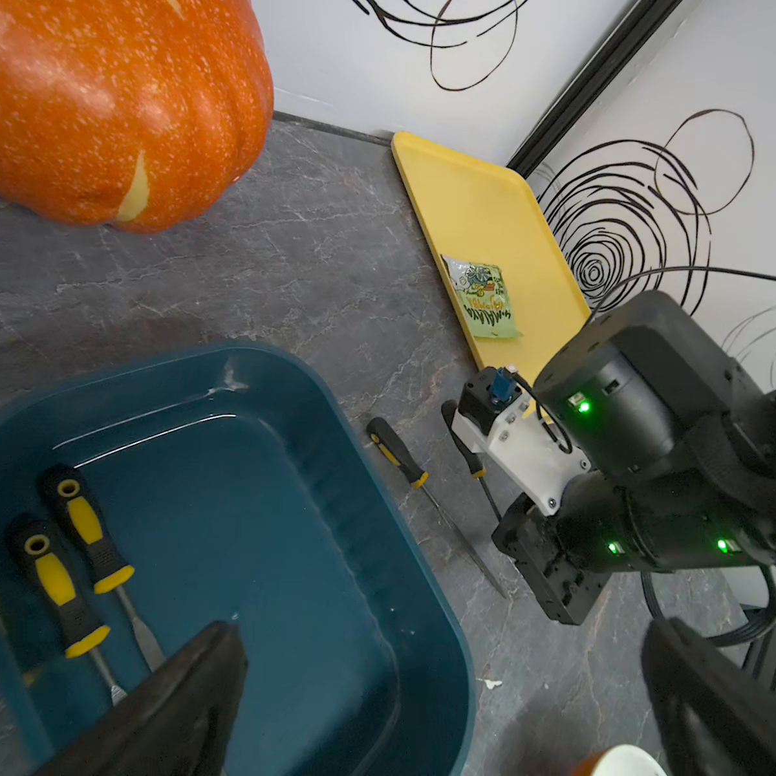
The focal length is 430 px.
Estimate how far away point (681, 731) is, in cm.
8.2
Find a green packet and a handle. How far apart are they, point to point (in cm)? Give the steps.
Green packet: at (478, 284), depth ≈ 50.6 cm
Handle: at (69, 499), depth ≈ 21.2 cm
Difference in the image plane ≈ 28.1 cm
Depth difference = 50.6 - 21.2 = 29.4 cm
Distance = sqrt(difference in the image plane^2 + depth difference^2) = sqrt(28.1^2 + 29.4^2) = 40.7 cm
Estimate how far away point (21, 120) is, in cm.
19.3
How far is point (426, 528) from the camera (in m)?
0.343
